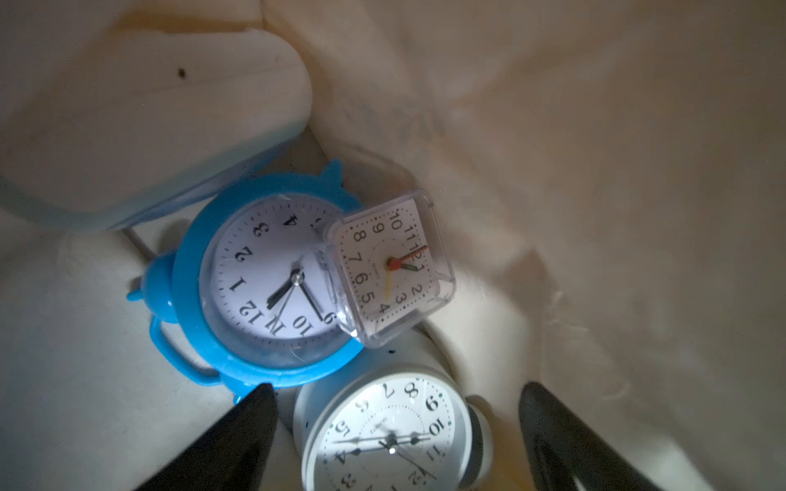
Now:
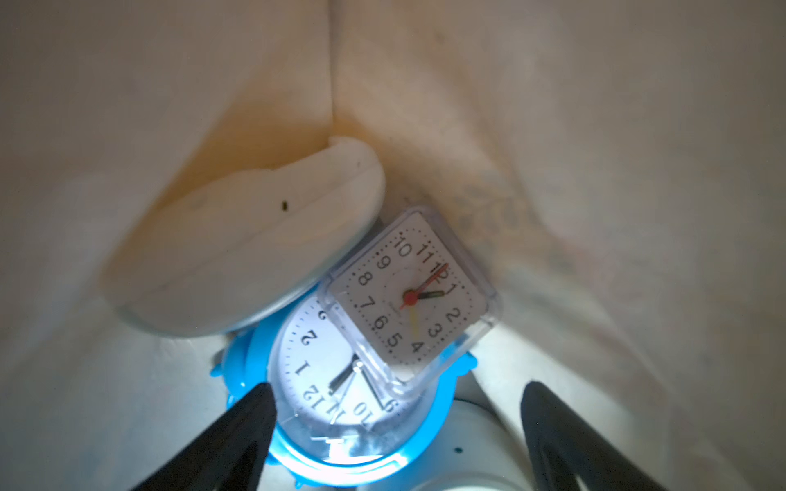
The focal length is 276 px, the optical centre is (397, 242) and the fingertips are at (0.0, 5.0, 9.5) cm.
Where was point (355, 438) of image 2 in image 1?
[295, 349]
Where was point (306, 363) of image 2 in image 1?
[241, 280]
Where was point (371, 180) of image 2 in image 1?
[293, 80]
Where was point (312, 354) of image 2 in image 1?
[247, 270]
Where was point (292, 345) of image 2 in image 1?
[224, 261]
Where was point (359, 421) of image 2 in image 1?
[299, 333]
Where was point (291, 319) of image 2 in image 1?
[222, 235]
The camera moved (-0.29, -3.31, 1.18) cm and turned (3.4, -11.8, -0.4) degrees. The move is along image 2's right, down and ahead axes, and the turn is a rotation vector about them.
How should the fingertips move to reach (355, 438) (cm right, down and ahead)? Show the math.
Match in image 1: (295, 349)
Lens distortion: small
Corrected for the turn = (295, 349) rotated by (-3.4, 11.8, 0.4) degrees = (353, 362)
Parallax in y = 362 - 438 = -76 px
Pixels from centre = 362 - 242 = 120 px
Depth = (focal length * move down - pixels from centre * move ahead) / parallax = (276 * (-3.31) - 120 * 1.18) / (-76) = (-913.56 - 141.6) / (-76) = -1055.16 / (-76) = 13.9 cm
Right of the camera ≈ -2.1 cm
Down from the camera ≈ 9.3 cm
From the fingertips = (right, down, depth) - fingertips = (-2.1, 9.3, 13.9) - (0.0, 5.0, 9.5) = (-2.1, 4.3, 4.4) cm
Would the fingertips close on that exact spot? no
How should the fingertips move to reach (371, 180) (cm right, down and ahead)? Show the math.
Match in image 1: (293, 80)
Lens distortion: small
Corrected for the turn = (293, 80) rotated by (-3.4, 11.8, 0.4) degrees = (357, 108)
Parallax in y = 108 - 180 = -72 px
Pixels from centre = 108 - 242 = -134 px
Depth = (focal length * move down - pixels from centre * move ahead) / parallax = (276 * (-3.31) - (-134) * 1.18) / (-72) = (-913.56 - (-158.12)) / (-72) = -755.44 / (-72) = 10.5 cm
Right of the camera ≈ -1.0 cm
Down from the camera ≈ -2.2 cm
From the fingertips = (right, down, depth) - fingertips = (-1.0, -2.2, 10.5) - (0.0, 5.0, 9.5) = (-1.0, -7.2, 1.0) cm
Would the fingertips close on that exact spot? no
